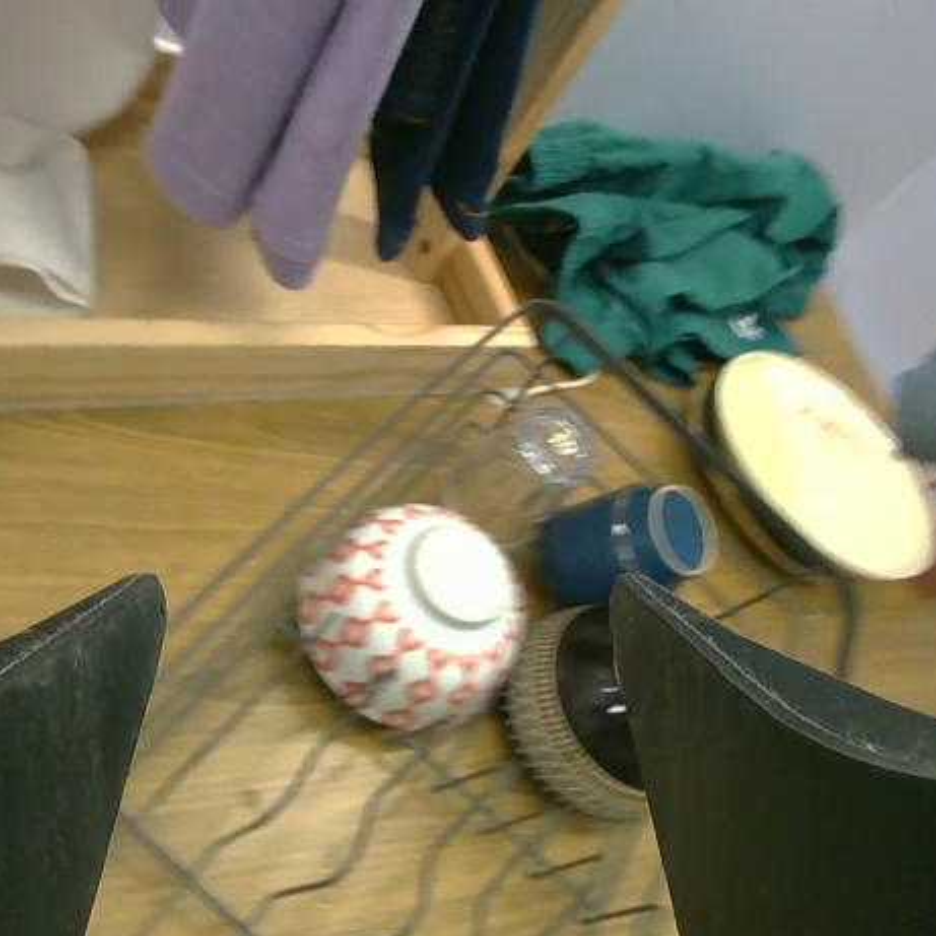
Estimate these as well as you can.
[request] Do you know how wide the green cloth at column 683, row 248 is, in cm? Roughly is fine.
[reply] 17 cm.
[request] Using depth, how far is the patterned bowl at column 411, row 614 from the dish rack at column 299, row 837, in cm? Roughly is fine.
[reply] 11 cm.
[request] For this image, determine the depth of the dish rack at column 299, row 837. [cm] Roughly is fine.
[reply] 35 cm.
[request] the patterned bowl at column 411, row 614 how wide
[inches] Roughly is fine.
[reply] 4 in.
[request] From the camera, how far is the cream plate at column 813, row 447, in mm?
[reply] 621 mm.
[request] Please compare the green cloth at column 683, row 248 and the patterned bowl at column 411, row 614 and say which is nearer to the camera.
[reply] The patterned bowl.
